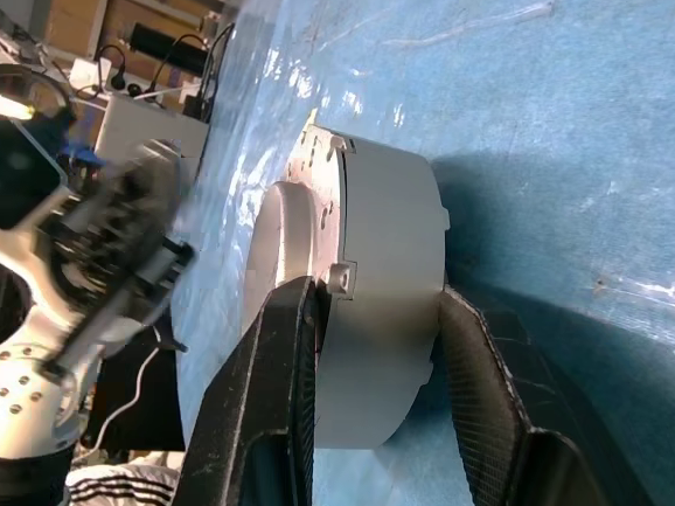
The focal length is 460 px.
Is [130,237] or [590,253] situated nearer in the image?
[590,253]

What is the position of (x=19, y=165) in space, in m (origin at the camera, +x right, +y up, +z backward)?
(-0.139, 0.038, -0.196)

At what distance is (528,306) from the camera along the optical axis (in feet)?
0.332

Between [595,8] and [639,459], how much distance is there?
0.309 feet

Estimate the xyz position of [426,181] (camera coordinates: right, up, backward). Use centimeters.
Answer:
(2.1, 1.6, -10.8)

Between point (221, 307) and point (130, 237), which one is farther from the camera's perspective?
point (221, 307)

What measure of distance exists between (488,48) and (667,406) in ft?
0.346

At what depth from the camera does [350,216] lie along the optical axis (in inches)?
3.77

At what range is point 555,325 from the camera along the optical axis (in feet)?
0.309

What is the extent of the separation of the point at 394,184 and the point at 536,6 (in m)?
0.067

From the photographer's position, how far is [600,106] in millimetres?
97

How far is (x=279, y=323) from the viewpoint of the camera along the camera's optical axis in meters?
0.078

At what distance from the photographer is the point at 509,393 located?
0.208 feet

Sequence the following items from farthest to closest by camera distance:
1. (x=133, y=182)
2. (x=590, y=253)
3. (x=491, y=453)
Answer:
(x=133, y=182) → (x=590, y=253) → (x=491, y=453)

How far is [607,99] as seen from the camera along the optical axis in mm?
96

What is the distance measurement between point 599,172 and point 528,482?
0.206 feet

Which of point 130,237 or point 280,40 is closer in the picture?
point 130,237

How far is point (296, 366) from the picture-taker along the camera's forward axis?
0.222ft

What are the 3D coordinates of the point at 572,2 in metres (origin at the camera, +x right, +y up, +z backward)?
(0.057, 0.060, -0.111)

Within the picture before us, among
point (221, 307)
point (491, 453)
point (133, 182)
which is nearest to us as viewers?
point (491, 453)

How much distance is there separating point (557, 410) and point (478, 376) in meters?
0.014

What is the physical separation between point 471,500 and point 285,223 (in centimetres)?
7.5

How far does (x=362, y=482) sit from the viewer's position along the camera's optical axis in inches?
5.44
